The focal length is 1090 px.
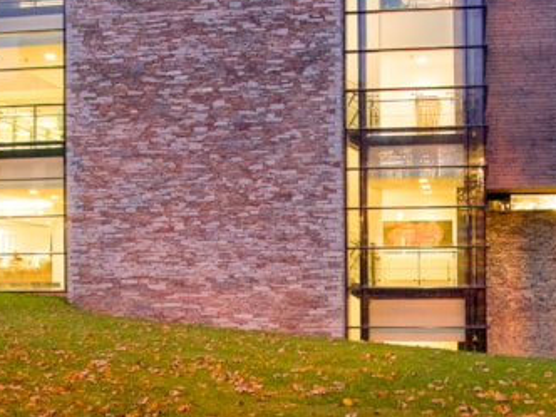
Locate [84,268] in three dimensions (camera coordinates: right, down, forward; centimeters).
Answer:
(-407, 125, 2346)

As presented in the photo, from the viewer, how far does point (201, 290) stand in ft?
74.2

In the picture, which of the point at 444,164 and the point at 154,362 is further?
the point at 444,164

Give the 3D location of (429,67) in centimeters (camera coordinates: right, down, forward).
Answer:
(319, -296, 2252)

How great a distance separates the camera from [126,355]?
13950 mm

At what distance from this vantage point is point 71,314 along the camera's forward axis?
20.5 m

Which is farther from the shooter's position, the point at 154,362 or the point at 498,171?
the point at 498,171

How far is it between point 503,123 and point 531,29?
1.95 meters

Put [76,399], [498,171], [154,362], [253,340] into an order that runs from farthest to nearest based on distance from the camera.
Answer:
[498,171]
[253,340]
[154,362]
[76,399]

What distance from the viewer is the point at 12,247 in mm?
26225

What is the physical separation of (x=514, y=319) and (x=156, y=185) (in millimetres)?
8065

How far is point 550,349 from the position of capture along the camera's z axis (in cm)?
2272

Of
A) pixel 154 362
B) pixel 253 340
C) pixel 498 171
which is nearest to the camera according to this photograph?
pixel 154 362

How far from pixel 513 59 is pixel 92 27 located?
357 inches

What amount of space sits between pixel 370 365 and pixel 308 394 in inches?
96.3

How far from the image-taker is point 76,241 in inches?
929

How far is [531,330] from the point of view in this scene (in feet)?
75.1

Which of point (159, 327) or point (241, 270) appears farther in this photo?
point (241, 270)

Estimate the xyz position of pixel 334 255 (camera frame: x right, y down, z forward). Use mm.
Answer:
(1157, 929, 22077)

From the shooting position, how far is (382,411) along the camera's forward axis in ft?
33.1

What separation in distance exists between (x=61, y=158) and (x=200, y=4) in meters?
5.64

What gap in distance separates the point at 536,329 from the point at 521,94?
16.7 ft

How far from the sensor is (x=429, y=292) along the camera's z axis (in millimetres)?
22554
